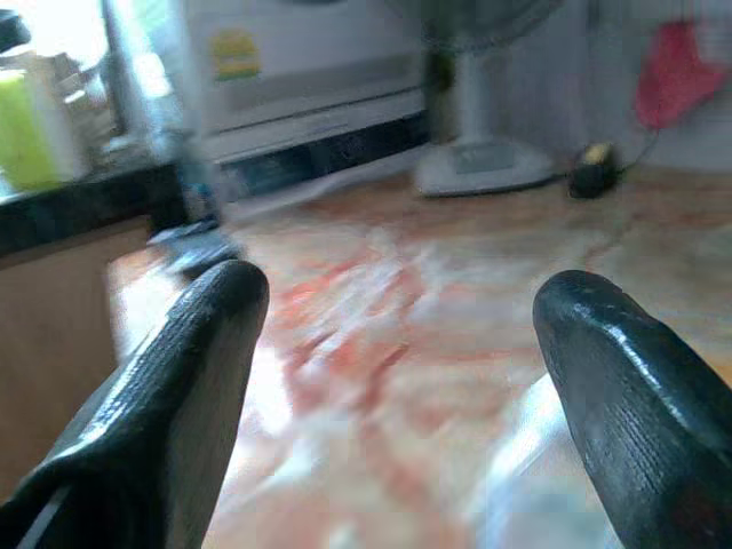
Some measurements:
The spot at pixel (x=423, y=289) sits 20 in from the camera.
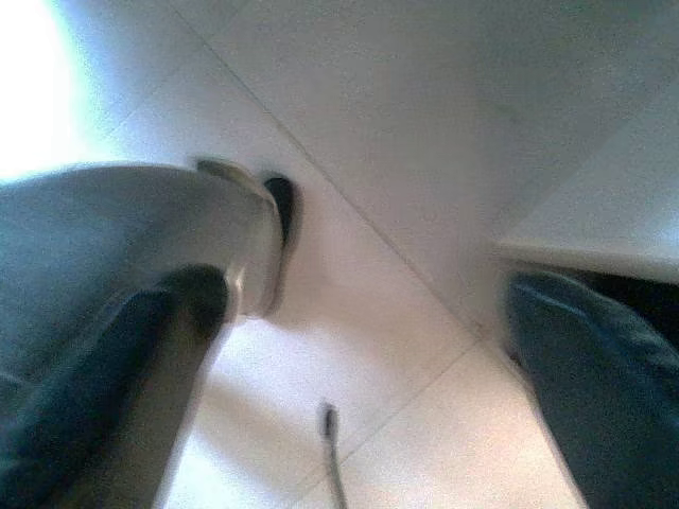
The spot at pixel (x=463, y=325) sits 25 in from the camera.
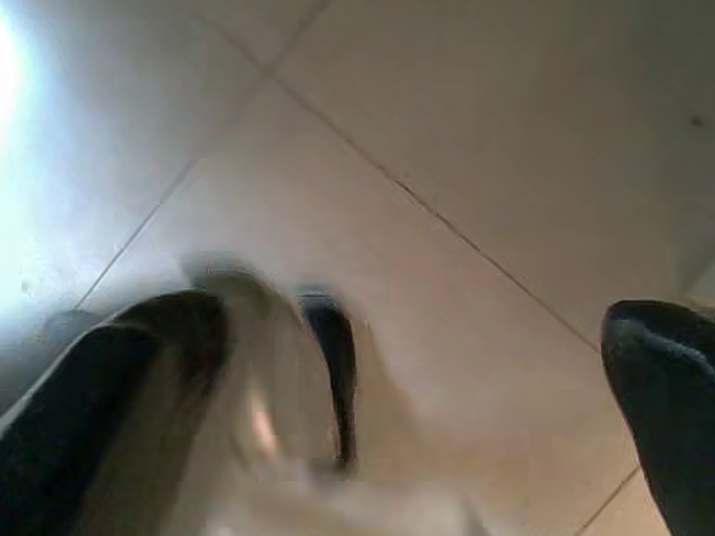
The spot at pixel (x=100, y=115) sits 25 in from the camera.
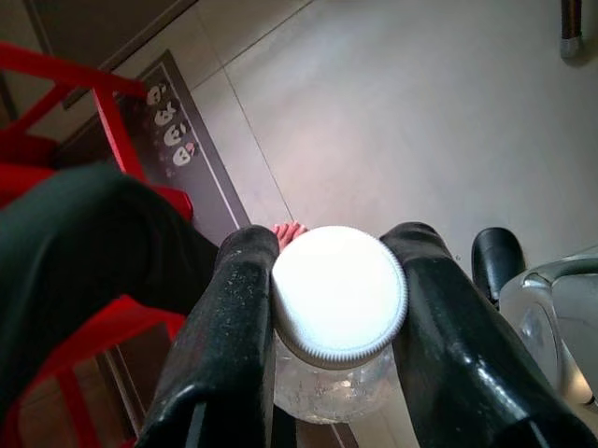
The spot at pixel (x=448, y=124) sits 26 in from the camera.
